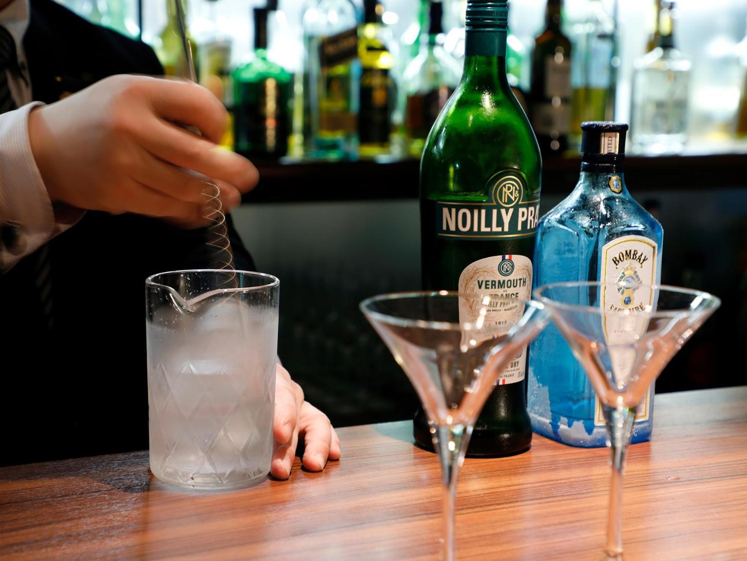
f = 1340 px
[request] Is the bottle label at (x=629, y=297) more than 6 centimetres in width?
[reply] No
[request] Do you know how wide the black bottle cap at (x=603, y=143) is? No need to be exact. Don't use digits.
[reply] Three centimetres
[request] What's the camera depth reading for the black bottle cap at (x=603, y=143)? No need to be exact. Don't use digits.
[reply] One hundred six centimetres
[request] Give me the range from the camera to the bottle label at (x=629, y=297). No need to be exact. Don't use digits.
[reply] One hundred one centimetres
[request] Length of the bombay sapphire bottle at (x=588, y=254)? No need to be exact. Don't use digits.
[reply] Twenty-six centimetres
